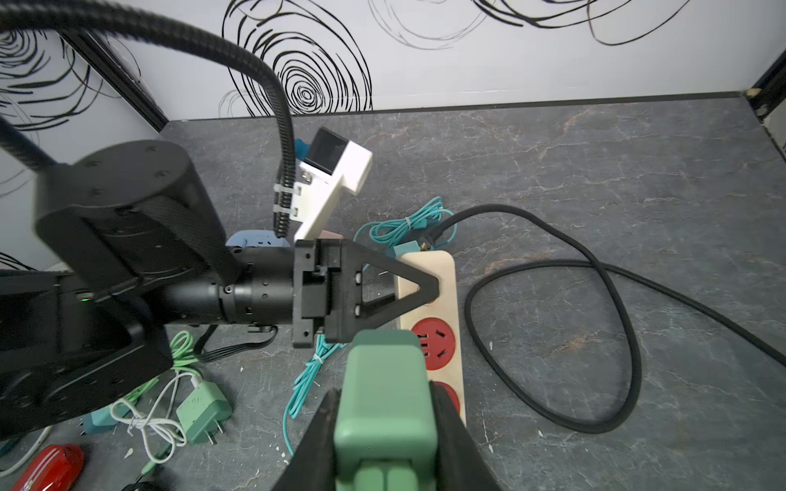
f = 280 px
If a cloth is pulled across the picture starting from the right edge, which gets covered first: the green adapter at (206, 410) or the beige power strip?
the beige power strip
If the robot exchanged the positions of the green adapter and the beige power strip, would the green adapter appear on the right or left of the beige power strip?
right
